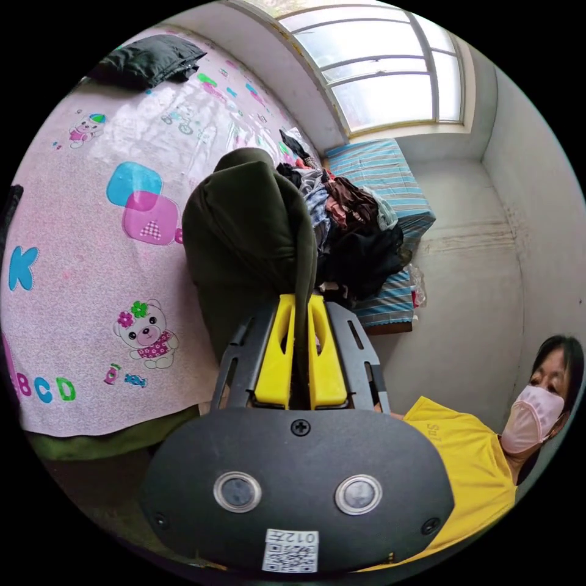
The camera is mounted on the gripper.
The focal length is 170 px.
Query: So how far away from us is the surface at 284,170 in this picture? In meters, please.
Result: 0.923
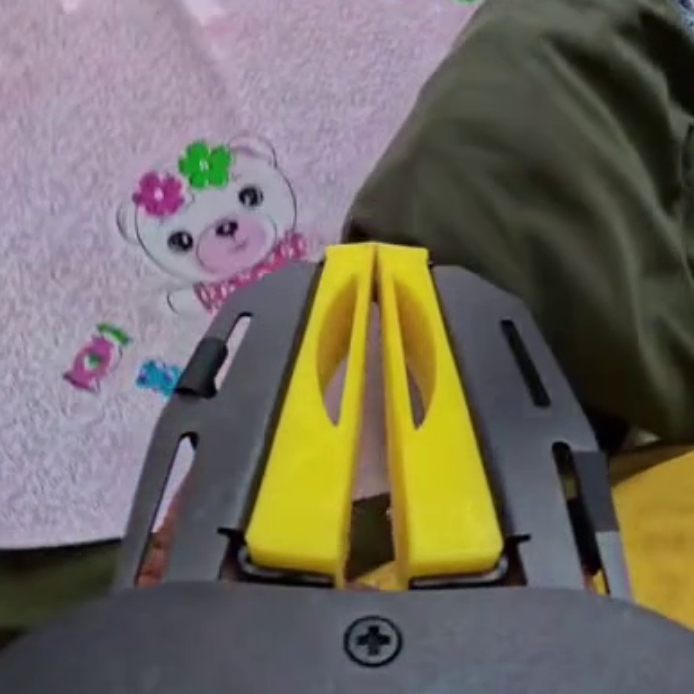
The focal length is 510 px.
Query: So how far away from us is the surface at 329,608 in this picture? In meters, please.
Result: 0.056
